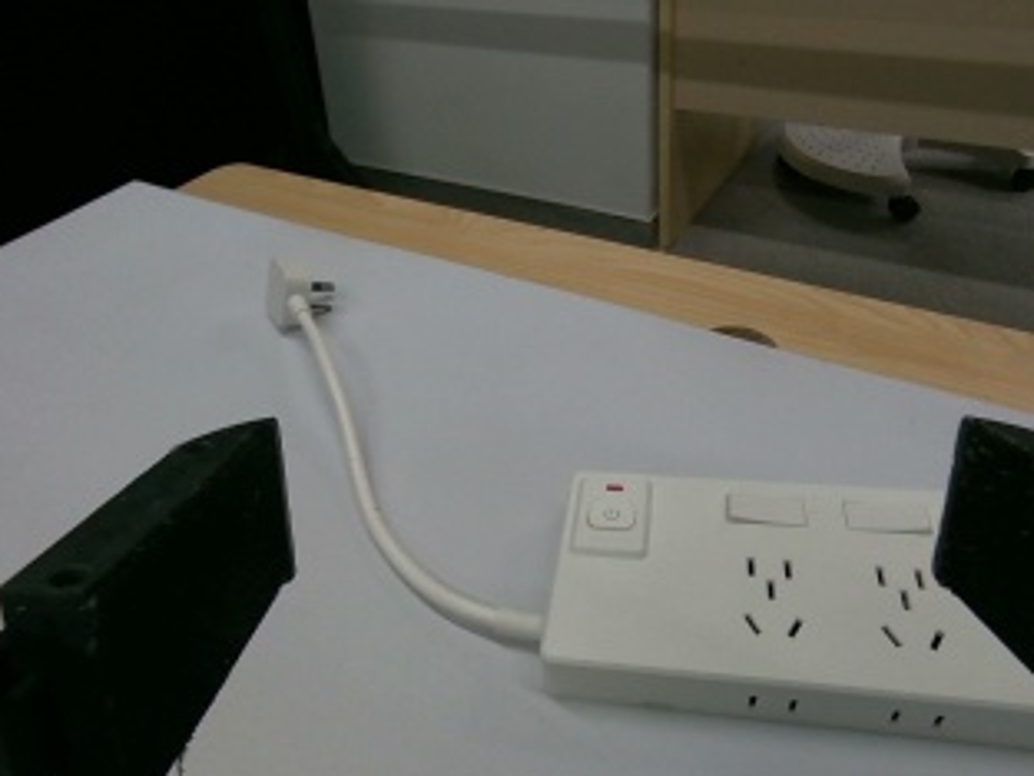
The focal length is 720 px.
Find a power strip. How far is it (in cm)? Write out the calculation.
Position in the image: (753, 605)
Edges: (820, 725), (848, 488)
Size in the image = sqrt((848 - 820)^2 + (725 - 488)^2) = 239 px
True size: about 8.8 cm
Distance = focal length * true size / size in the image = 720 * 8.8 / 239 = 26.5 cm
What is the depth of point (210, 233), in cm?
55.7
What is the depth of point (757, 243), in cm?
168.3
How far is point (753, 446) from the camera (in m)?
0.34
